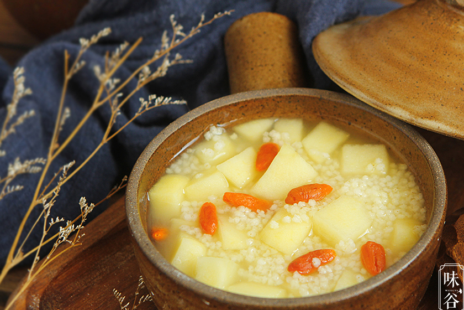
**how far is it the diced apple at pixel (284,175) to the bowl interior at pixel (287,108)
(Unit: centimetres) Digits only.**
4.0

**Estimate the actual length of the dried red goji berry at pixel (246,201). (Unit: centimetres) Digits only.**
1.9

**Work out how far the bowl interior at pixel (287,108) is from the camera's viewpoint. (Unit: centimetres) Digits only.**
29.2

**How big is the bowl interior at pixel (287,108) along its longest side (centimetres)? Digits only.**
12.7

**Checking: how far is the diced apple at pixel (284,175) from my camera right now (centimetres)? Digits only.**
26.4

